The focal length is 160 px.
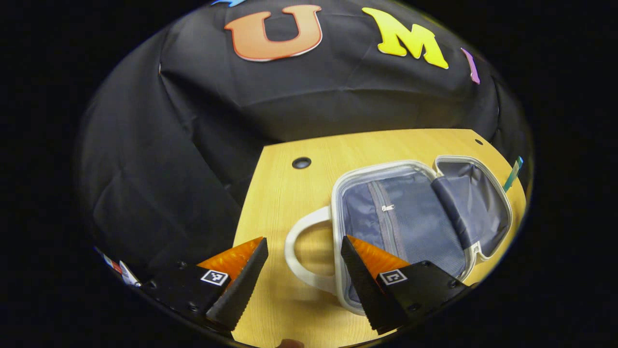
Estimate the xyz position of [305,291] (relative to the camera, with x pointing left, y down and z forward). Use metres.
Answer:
(0.004, 0.182, 0.154)

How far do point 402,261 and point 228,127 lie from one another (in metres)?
0.532

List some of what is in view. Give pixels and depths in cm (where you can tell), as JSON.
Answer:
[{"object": "teal tube", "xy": [512, 174]}, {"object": "wooden table", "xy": [280, 203], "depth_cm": 29.4}, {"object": "tabletop", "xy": [301, 163], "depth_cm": 39.4}, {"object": "small white suitcase", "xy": [410, 212], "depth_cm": 17.8}]

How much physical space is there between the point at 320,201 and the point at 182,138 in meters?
0.459

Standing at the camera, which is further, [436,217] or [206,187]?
[206,187]

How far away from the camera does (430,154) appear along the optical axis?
34.6cm

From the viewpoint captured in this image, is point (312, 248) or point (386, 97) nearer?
point (312, 248)

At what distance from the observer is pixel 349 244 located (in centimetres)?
11.8

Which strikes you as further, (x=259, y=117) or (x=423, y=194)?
(x=259, y=117)

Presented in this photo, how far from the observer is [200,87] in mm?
299

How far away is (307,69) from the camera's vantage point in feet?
1.063

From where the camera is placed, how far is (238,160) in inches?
19.76

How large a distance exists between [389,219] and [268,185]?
26.3 cm

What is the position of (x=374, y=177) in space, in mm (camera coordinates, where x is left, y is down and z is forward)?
(-107, 2, 230)

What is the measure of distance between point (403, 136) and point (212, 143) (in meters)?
0.639

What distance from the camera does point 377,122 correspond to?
444mm

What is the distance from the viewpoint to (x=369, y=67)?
0.310 metres

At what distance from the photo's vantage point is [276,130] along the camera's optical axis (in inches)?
18.02
